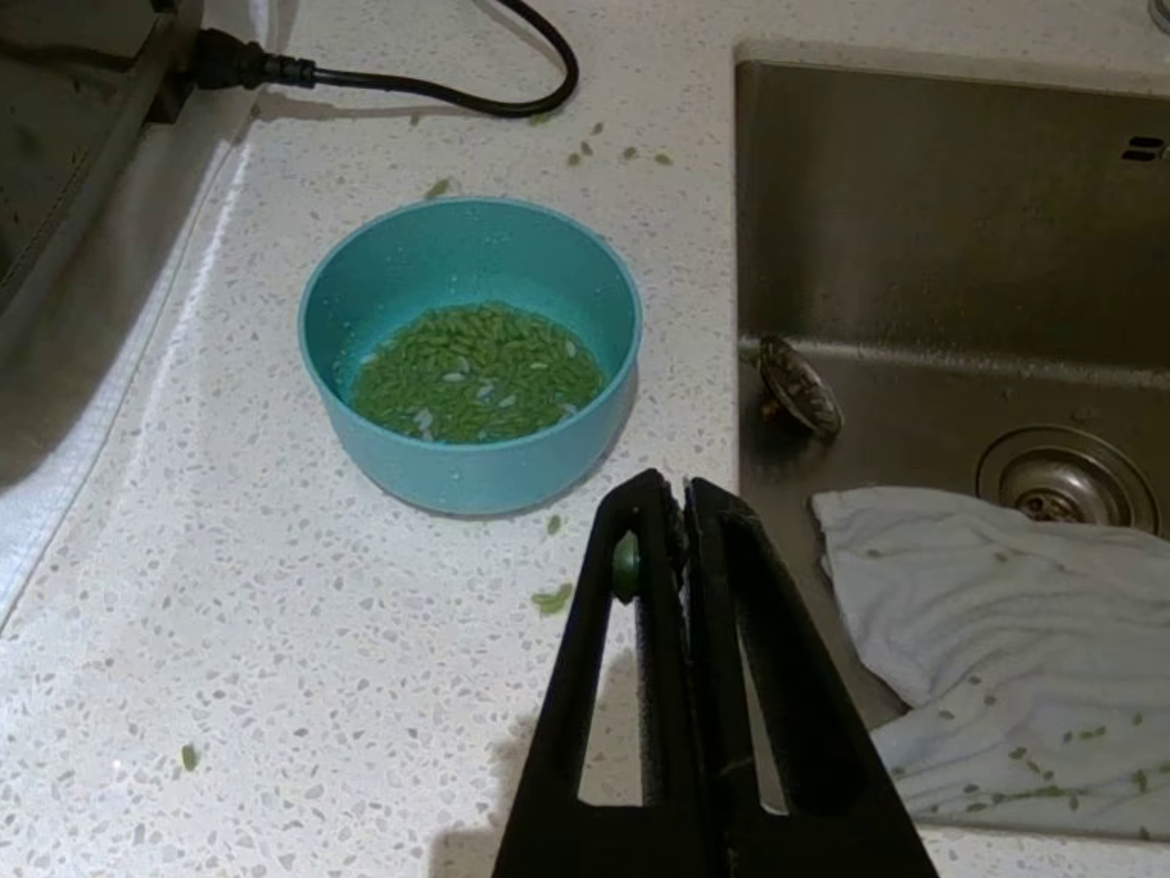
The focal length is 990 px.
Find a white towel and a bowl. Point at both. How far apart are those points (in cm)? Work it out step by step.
White towel: pixel (1129, 673), depth ≈ 49.4 cm
Bowl: pixel (470, 354), depth ≈ 34.2 cm
Difference across the image ≈ 34.1 cm
Depth difference = 49.4 - 34.2 = 15.2 cm
Distance = √(difference across the image² + depth difference²) = √(34.1² + 15.2²) = 37.3 cm
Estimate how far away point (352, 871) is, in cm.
26.4
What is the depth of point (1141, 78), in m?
0.468
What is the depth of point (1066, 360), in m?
0.595
